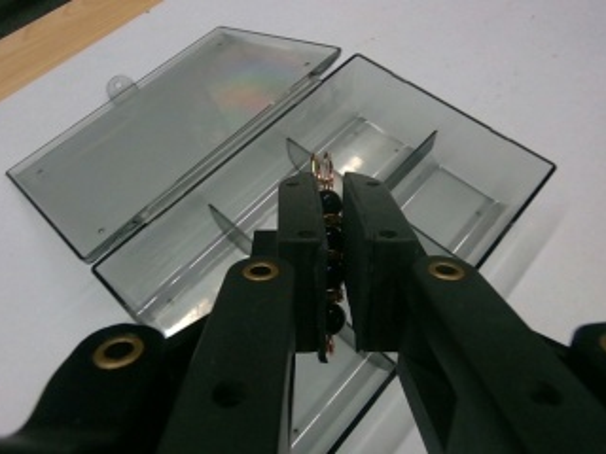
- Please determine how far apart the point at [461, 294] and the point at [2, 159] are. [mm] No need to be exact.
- 303 millimetres
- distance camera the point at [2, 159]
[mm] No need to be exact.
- 266 millimetres
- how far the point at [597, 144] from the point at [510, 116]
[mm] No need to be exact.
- 54 millimetres
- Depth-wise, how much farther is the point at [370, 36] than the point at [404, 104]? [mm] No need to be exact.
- 76 millimetres
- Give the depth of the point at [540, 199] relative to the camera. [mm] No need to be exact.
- 240 millimetres
